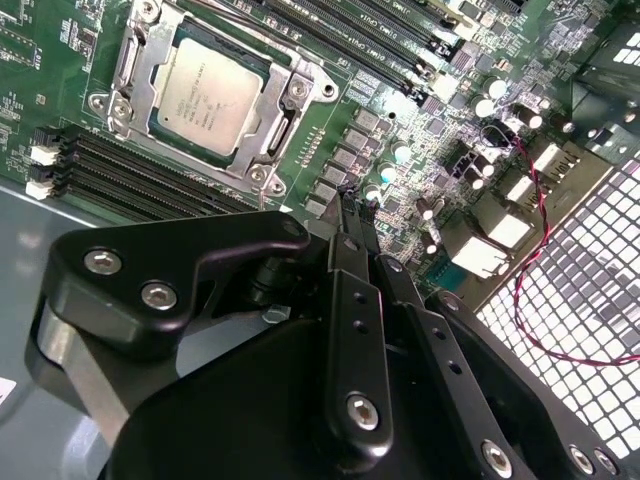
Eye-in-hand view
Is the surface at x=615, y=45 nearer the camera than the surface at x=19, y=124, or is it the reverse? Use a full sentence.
Weighing the surface at x=615, y=45 against the surface at x=19, y=124 for camera distance, the nearer is the surface at x=615, y=45.
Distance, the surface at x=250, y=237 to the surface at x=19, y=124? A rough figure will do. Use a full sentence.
Between the surface at x=250, y=237 and the surface at x=19, y=124, the distance is 17 centimetres.
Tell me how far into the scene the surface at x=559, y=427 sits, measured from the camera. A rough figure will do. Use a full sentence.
Looking through the camera, the surface at x=559, y=427 is about 8 centimetres away.
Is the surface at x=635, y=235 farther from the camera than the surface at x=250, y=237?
yes
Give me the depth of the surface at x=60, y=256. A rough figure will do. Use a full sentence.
The surface at x=60, y=256 has a depth from the camera of 7 centimetres.
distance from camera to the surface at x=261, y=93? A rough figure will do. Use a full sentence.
Along the camera's viewing axis, the surface at x=261, y=93 is 18 centimetres out.
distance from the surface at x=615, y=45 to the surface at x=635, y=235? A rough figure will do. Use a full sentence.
Taking depth into account, the surface at x=615, y=45 and the surface at x=635, y=235 are 8 centimetres apart.
